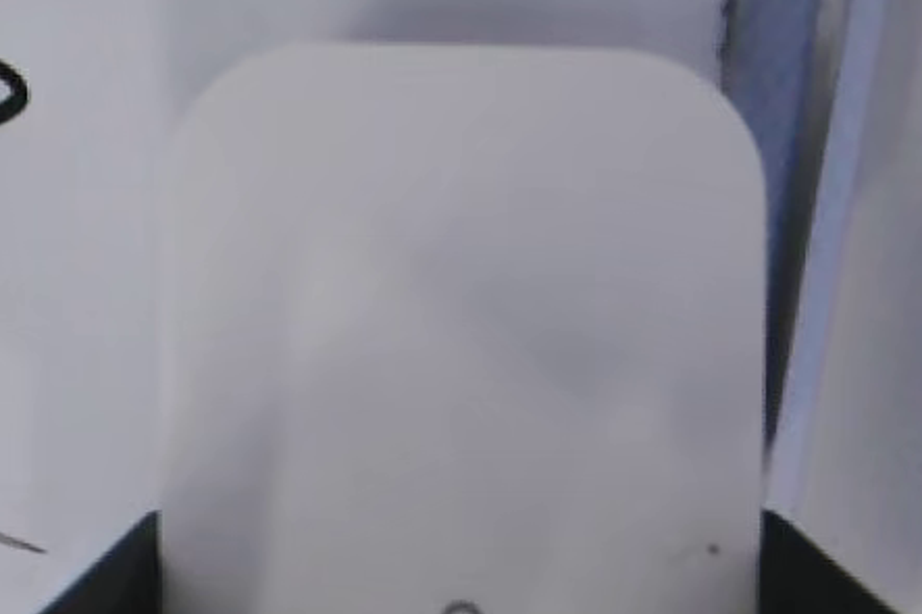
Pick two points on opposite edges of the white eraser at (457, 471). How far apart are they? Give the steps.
Actual span ≈ 6.1 cm
Edges: (167, 471), (760, 471)
Span in the image = 760 - 167 = 593 px
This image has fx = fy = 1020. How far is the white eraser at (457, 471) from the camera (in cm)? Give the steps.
Depth = focal length * actual span / span in the image = 1020 * 6.1 / 593 = 10.5 cm
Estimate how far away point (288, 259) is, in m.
0.103
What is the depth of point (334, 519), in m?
0.104
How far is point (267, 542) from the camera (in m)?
0.104
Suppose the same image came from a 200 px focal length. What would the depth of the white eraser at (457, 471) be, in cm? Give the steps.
Depth = focal length * actual span / span in the image = 200 * 6.1 / 593 = 2.1 cm
